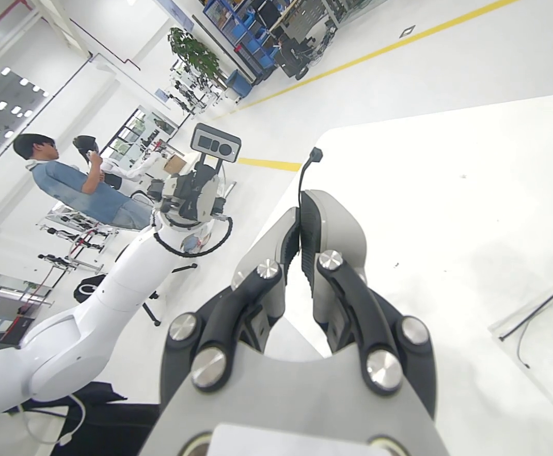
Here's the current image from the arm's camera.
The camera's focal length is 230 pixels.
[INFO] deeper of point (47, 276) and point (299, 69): point (47, 276)
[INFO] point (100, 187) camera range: 2.23m
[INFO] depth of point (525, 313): 0.27m
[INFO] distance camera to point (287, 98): 3.31m
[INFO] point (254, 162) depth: 3.00m
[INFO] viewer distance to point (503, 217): 0.32m
